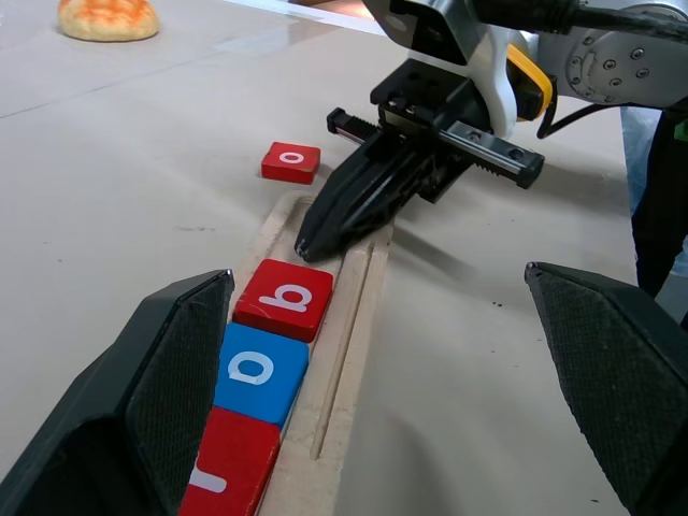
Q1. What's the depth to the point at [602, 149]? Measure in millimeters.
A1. about 343 millimeters

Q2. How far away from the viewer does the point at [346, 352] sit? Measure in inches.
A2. about 6.2 inches

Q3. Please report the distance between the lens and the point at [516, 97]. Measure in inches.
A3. about 8.5 inches

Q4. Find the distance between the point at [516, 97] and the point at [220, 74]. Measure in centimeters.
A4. about 27.6 centimeters

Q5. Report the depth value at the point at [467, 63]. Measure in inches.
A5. about 6.9 inches

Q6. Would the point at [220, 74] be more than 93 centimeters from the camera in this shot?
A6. no

